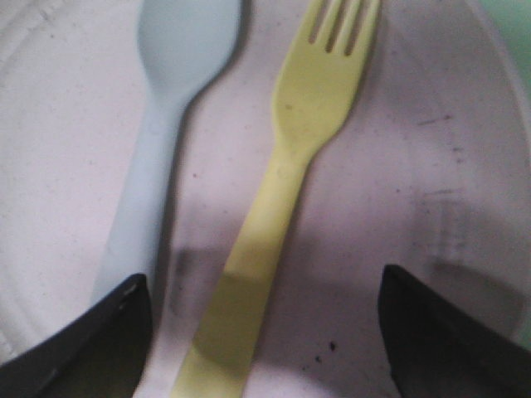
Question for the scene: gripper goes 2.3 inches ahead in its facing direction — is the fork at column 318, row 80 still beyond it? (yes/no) no
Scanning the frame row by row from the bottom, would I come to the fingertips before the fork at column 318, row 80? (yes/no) yes
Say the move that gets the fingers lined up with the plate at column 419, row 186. right 1.9 inches and up 0.9 inches
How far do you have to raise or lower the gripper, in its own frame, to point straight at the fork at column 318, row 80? up 2.2 inches
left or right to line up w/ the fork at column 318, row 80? right
